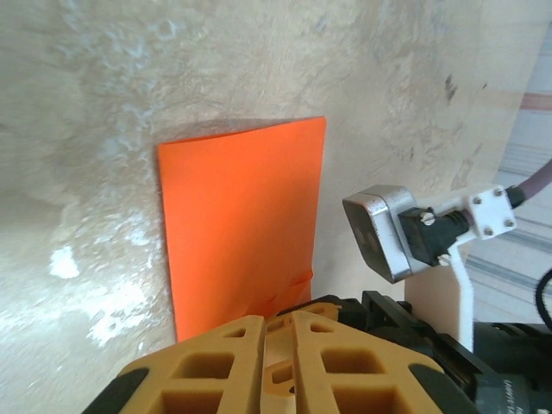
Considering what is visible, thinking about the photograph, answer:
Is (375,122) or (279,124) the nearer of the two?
(279,124)

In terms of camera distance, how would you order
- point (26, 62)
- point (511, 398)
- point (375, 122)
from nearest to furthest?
1. point (26, 62)
2. point (511, 398)
3. point (375, 122)

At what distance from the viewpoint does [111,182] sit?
109 millimetres

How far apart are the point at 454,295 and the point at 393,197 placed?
51 millimetres

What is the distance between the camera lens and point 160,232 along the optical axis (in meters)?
0.128

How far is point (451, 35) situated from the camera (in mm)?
259

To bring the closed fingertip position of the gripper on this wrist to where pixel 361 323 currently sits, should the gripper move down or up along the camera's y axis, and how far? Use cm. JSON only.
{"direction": "down", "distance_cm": 3.1}

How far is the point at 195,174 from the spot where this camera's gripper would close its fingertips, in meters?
0.066

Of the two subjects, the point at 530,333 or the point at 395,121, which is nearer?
the point at 530,333

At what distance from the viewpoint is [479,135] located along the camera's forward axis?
0.402m

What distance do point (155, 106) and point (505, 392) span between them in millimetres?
174

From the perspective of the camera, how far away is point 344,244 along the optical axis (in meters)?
0.239

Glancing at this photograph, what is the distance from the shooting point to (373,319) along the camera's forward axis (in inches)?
7.14

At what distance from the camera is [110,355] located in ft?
0.424

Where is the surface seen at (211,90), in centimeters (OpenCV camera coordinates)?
(-2.3, -4.3, 12.5)

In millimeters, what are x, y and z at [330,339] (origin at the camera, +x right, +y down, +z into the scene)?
(13, 30, 74)

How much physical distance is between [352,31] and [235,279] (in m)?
0.140

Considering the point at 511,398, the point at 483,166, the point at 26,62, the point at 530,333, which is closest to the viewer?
the point at 26,62

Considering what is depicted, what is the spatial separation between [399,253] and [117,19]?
141mm

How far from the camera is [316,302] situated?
197 millimetres

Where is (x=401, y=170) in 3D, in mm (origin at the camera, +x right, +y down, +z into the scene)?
(104, -28, 270)

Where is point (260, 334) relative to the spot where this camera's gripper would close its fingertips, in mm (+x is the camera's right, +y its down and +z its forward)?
(-4, -4, -16)

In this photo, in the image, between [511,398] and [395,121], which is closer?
[511,398]

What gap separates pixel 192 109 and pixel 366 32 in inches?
4.58

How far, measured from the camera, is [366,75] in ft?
0.636

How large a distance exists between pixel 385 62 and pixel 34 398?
23.3cm

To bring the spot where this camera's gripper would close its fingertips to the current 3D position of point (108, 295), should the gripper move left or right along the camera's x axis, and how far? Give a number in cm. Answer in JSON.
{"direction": "left", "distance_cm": 6.0}
